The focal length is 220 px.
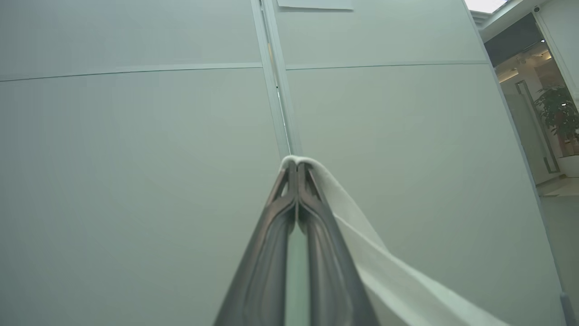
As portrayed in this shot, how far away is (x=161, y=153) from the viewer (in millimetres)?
586

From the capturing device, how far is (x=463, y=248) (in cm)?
71.2

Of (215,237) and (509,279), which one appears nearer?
(215,237)

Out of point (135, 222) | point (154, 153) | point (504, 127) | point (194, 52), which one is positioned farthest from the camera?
point (504, 127)

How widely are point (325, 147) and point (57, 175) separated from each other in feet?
2.332

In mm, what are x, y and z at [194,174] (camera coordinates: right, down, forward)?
(-254, 50, 591)

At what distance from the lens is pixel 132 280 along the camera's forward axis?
49.6 centimetres

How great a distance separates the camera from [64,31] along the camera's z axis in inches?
24.02

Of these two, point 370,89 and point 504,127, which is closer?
point 370,89

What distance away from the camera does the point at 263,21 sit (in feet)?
2.527

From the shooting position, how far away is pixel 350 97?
0.760 meters

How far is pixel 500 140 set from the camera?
33.89 inches

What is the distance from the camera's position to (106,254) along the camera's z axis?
0.497 metres

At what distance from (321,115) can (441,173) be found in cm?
47.0

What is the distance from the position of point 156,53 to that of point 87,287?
63.7cm

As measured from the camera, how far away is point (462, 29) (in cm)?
96.8

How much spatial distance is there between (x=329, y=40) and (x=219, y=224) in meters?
0.726

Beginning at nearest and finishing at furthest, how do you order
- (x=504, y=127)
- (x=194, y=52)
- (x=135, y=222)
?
(x=135, y=222), (x=194, y=52), (x=504, y=127)

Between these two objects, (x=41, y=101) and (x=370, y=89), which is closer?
(x=41, y=101)

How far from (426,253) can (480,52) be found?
0.924 metres

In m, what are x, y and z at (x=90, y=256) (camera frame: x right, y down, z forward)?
(-0.458, 0.233, 0.489)

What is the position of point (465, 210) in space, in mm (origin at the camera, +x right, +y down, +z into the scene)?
(614, 190, 748)

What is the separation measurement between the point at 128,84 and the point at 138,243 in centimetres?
43.4
